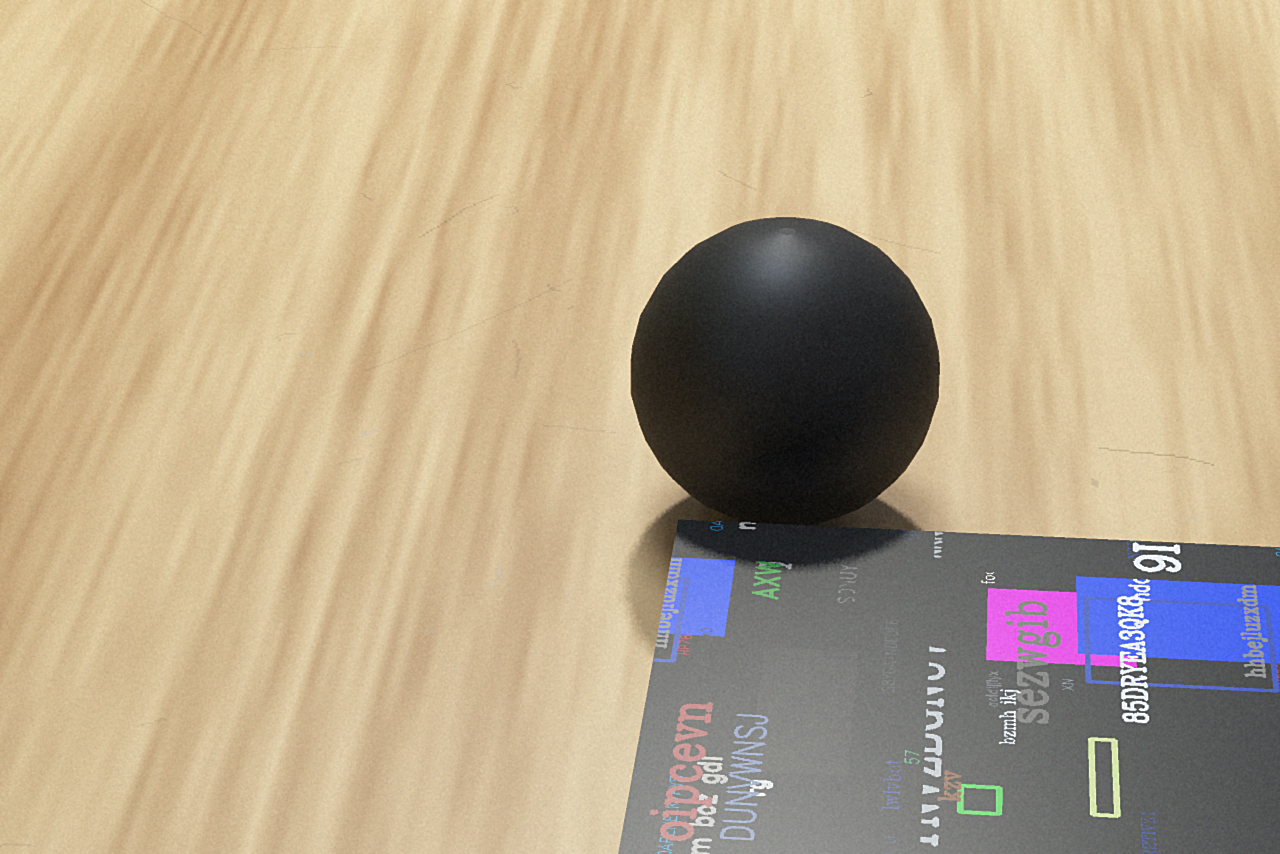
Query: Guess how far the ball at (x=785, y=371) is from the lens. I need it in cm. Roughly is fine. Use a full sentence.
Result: The distance between the lens and the ball at (x=785, y=371) is 45 centimetres.
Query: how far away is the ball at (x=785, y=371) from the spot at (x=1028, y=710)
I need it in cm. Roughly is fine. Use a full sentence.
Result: The ball at (x=785, y=371) lies at a distance from the spot at (x=1028, y=710) of about 6 centimetres.
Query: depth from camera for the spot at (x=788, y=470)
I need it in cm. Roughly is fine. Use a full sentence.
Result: The range from the camera to the spot at (x=788, y=470) is 46 centimetres.
